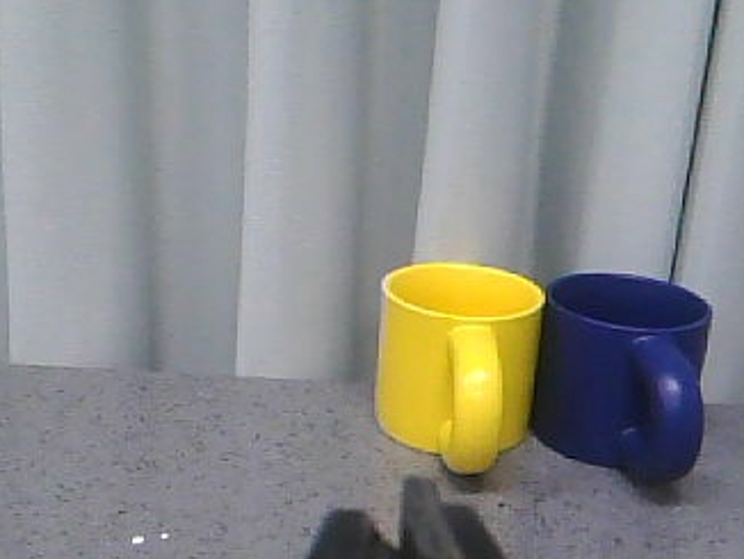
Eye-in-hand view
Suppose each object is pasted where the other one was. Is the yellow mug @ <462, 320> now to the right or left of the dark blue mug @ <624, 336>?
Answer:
right
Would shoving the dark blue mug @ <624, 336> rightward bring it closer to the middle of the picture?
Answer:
no
